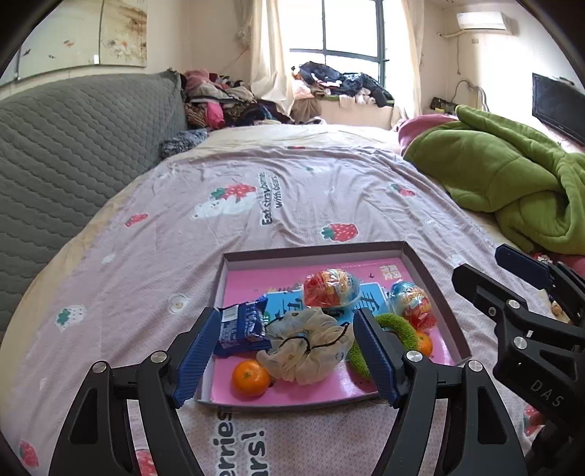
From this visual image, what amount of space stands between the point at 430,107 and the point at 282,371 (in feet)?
11.10

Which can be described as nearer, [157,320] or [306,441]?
[306,441]

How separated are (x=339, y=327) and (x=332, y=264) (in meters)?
0.15

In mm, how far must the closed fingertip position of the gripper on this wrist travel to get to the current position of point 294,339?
89

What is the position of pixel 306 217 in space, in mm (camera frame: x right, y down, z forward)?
(37, -69, 460)

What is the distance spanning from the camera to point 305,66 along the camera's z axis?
2188mm

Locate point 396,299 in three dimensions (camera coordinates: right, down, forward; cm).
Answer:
(12.9, 5.8, 24.6)

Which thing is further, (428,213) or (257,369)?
(428,213)

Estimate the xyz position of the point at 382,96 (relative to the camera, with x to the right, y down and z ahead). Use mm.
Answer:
(1167, -1913, 2145)

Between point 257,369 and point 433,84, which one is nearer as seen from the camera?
point 257,369

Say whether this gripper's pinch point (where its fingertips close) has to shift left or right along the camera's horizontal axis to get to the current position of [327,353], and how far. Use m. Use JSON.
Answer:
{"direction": "right", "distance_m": 0.034}

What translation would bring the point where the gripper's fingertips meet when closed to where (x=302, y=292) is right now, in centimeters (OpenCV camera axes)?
(1.9, 2.2, 17.9)

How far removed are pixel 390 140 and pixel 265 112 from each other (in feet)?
3.72

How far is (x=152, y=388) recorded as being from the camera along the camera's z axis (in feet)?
0.18

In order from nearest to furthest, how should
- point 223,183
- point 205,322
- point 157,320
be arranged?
point 205,322
point 157,320
point 223,183

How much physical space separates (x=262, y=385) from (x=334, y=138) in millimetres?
1159

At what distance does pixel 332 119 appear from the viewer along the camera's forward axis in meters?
2.38

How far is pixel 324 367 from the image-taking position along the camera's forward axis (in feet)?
0.60

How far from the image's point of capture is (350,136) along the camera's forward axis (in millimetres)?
1119

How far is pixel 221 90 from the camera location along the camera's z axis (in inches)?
58.54

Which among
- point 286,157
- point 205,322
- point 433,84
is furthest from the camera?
point 433,84

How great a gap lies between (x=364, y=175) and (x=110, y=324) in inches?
27.02

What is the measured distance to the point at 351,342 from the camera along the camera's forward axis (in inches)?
7.45

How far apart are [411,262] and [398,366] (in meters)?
0.30

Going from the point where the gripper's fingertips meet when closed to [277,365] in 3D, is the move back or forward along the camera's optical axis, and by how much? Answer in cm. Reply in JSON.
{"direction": "forward", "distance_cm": 6.9}

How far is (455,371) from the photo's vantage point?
6.2 cm

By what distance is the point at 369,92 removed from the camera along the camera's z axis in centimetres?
214.1
